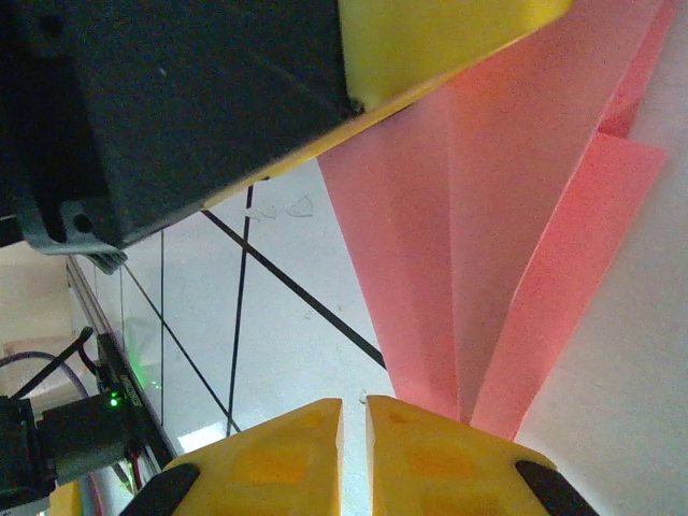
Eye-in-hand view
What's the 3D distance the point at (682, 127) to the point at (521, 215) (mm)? 29 millimetres
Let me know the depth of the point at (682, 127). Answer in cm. 6.6 centimetres
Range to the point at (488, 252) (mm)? 95 millimetres
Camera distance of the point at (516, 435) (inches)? 3.8 inches
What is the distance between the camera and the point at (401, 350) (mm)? 120 millimetres
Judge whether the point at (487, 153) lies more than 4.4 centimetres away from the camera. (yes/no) yes
